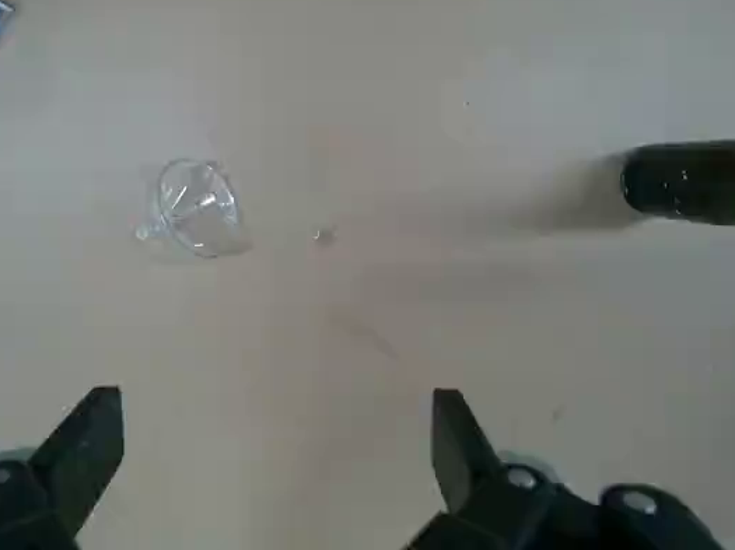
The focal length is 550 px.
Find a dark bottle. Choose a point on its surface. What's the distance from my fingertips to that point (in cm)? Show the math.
Where the fingertips would meet: at (280, 398), depth ≈ 15.6 cm
Dark bottle: at (696, 179), depth ≈ 52.8 cm
Ahead = object depth - fingertip depth = 52.8 - 15.6 = 37.2 cm
Right of the fingertips ≈ 38.8 cm
Down from the fingertips ≈ -9.2 cm
Total distance = sqrt(ahead^2 + right^2 + down^2) = sqrt(37.2^2 + 38.8^2 + (-9.2)^2) = 54.5 cm
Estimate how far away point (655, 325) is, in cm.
66.3
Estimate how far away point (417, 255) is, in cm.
64.4
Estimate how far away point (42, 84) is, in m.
0.611
